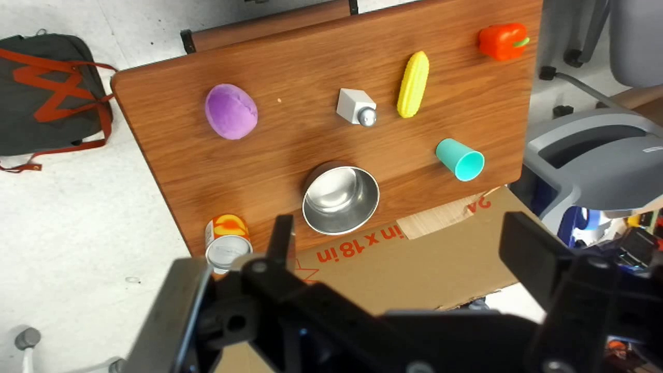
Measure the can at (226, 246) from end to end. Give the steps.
Actual size ~ 7.3 cm
Edge pixels: (219, 215), (231, 263)
Apparent size = sqrt((231 - 219)**2 + (263 - 215)**2) = 49 px
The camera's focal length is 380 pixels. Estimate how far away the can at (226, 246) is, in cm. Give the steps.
Depth = focal length * actual size / apparent size = 380 * 7.3 / 49 = 56.6 cm
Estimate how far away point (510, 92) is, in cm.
59.7
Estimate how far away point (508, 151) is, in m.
0.658
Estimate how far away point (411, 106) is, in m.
0.535
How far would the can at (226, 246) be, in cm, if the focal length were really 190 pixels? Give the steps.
Depth = focal length * actual size / apparent size = 190 * 7.3 / 49 = 28.3 cm
